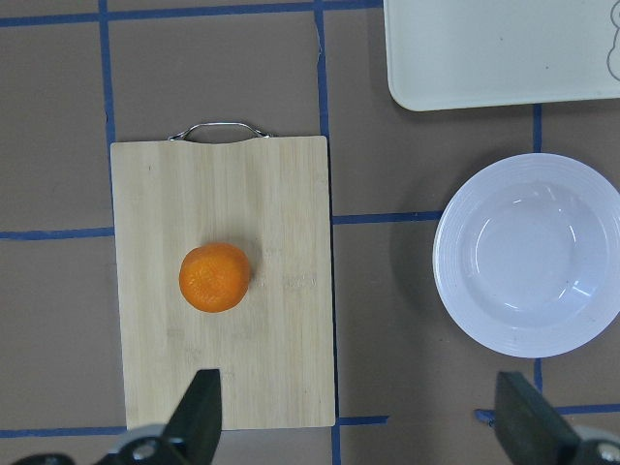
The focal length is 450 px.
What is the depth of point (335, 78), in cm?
50.8
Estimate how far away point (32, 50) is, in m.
0.51
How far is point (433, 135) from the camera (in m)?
0.51
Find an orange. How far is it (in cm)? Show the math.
Location: (214, 275)
Endpoints: (179, 277), (249, 277)
Size in the image = 249 - 179 = 70 px
Physical size: about 7.0 cm
Distance = focal length * physical size / size in the image = 450 * 7.0 / 70 = 45.0 cm
